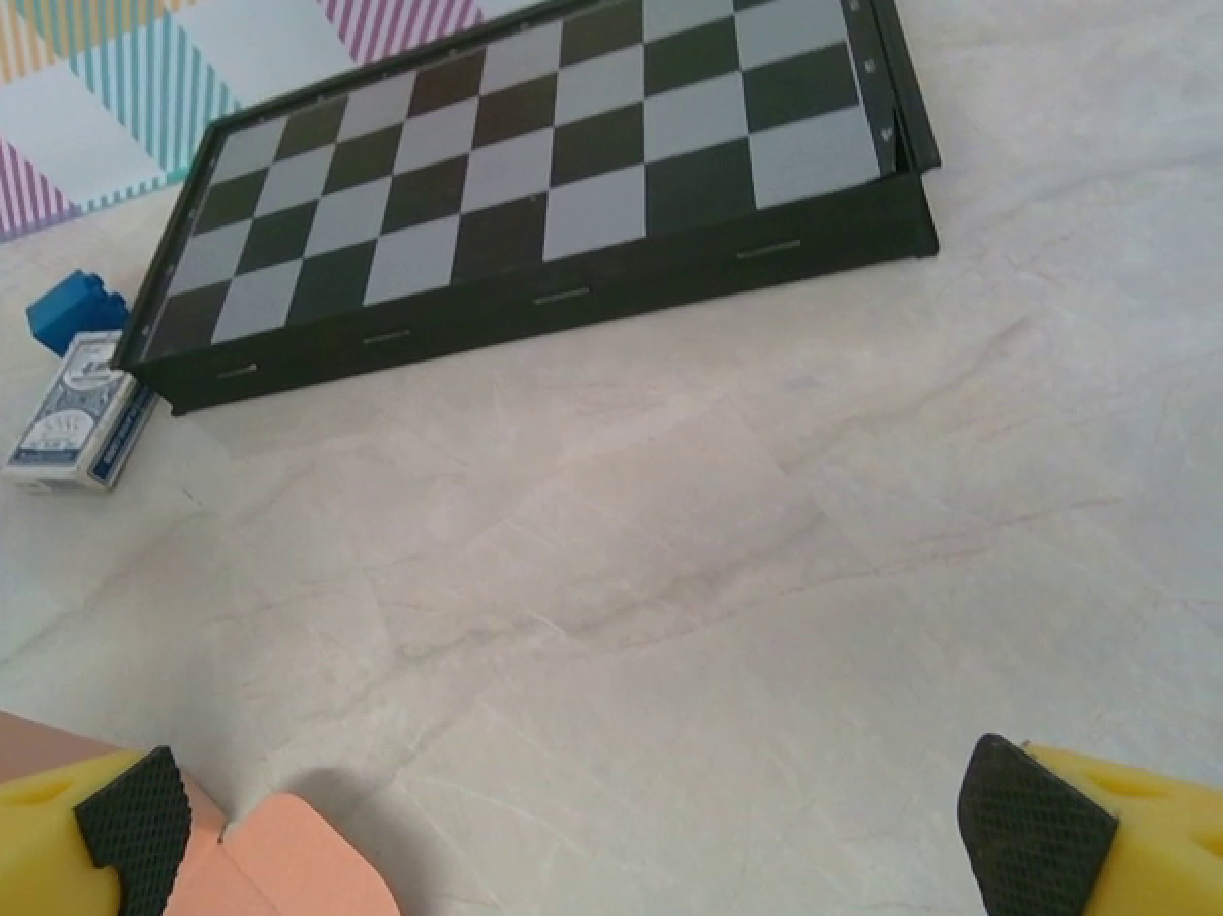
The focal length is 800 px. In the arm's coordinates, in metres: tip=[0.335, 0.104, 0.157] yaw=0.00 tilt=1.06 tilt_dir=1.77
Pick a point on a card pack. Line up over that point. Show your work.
Card pack: pixel (82, 421)
Where the gripper would land: (760, 905)
Offset right in the picture: about -0.303 m
Offset up in the picture: about 0.222 m
Picture right, in the arm's axes = (cos(yaw), sin(yaw)) = (cos(0.00), sin(0.00)) = (1.000, 0.000)
Picture up, in the arm's axes = (-sin(yaw), cos(yaw)) = (0.000, 1.000)
Move = offset right * picture right + offset up * picture up = -0.303 * (1.000, 0.000) + 0.222 * (0.000, 1.000) = (-0.303, 0.222) m
Target = tip + move = (0.335, 0.104) + (-0.303, 0.222) = (0.032, 0.326) m
Length of the move = sqrt((-0.303)^2 + 0.222^2) = 0.376 m
Lined up to begin with (within 0.02 m)? 0.376 >= 0.02, so no
